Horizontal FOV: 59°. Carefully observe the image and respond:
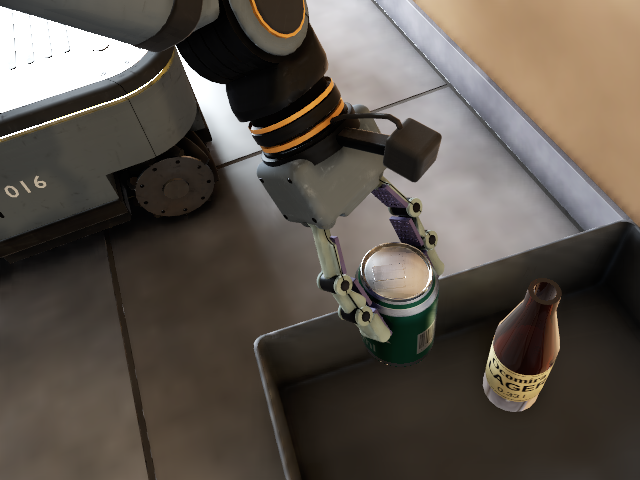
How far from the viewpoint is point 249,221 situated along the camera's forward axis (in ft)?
2.685

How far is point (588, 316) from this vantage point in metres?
0.660

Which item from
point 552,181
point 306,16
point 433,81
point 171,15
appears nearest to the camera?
point 171,15

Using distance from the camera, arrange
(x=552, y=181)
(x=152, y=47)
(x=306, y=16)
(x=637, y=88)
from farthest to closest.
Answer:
(x=552, y=181), (x=637, y=88), (x=306, y=16), (x=152, y=47)

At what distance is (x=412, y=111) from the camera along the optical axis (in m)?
0.920

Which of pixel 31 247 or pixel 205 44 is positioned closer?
pixel 205 44

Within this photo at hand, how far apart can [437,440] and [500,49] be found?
530mm

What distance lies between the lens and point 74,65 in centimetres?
67.1

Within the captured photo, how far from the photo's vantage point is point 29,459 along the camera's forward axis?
642 mm

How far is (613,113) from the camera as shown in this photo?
2.043 ft

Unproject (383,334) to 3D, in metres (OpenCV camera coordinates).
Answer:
(0.047, 0.071, 0.422)

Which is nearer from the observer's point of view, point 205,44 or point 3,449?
point 205,44

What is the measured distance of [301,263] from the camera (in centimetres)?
76.2

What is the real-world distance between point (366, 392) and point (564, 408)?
0.211m

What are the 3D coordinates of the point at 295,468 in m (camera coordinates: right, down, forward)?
(-0.024, 0.224, 0.552)

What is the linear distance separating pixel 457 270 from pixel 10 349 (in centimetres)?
58.9

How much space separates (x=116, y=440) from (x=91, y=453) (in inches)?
1.17

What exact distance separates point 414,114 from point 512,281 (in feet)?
1.269

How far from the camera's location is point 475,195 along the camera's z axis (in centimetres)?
79.7

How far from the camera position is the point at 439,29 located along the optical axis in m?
0.929

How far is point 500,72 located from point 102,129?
54.6cm

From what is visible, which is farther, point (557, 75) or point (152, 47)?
point (557, 75)

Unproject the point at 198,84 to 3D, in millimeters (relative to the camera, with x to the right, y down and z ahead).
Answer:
(-222, -285, 1034)
